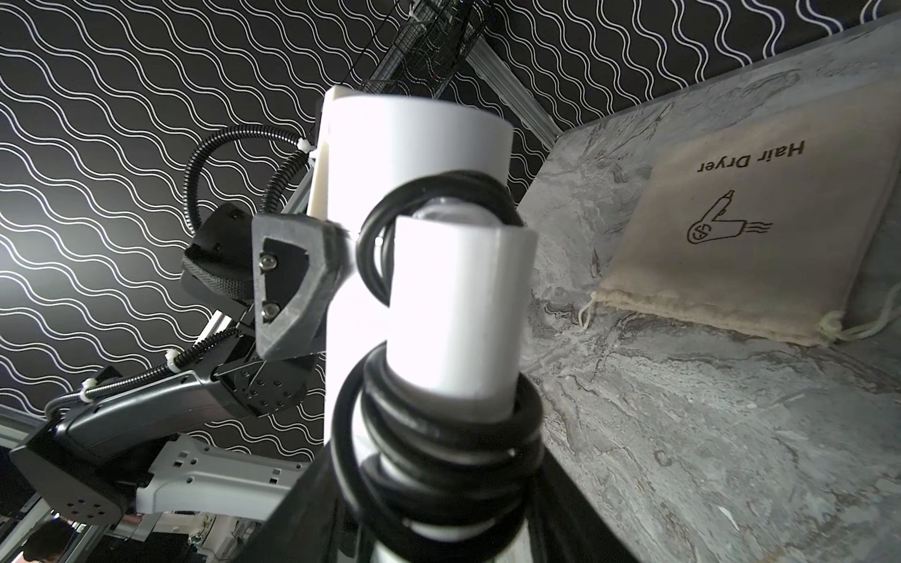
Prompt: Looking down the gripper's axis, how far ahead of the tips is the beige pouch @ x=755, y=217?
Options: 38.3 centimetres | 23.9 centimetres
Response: 23.9 centimetres

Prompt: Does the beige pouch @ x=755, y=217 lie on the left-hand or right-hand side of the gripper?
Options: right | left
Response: right

